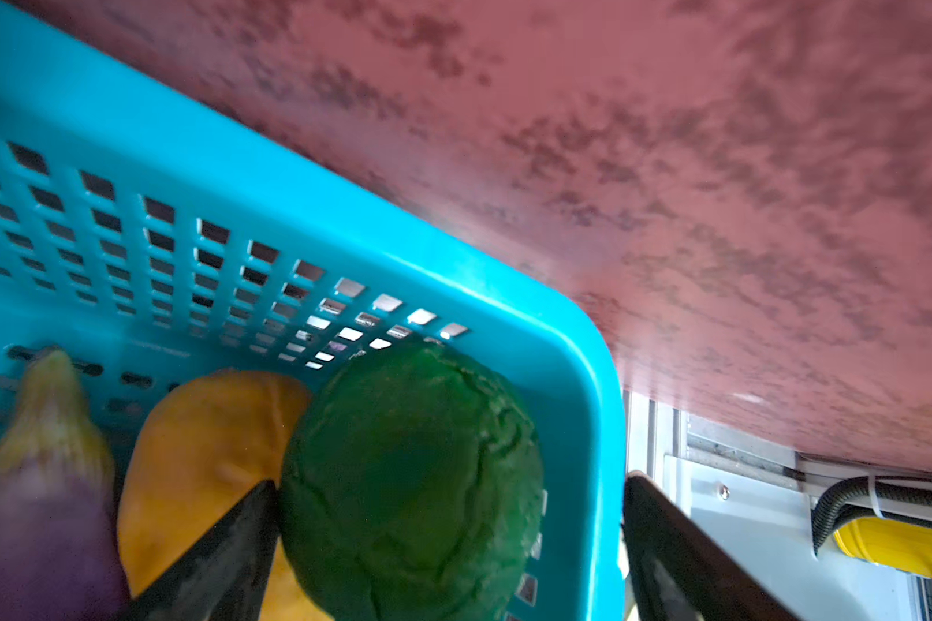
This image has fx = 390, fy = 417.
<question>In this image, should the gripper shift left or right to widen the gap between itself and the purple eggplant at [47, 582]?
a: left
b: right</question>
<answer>b</answer>
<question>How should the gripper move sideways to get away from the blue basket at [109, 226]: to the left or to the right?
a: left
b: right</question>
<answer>b</answer>
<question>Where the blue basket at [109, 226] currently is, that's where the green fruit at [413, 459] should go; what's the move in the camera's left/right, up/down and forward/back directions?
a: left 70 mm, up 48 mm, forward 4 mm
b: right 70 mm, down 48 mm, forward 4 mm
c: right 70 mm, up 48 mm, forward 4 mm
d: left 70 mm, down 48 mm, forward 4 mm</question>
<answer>a</answer>
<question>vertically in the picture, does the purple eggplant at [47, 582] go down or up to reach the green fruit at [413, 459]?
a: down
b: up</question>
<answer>b</answer>
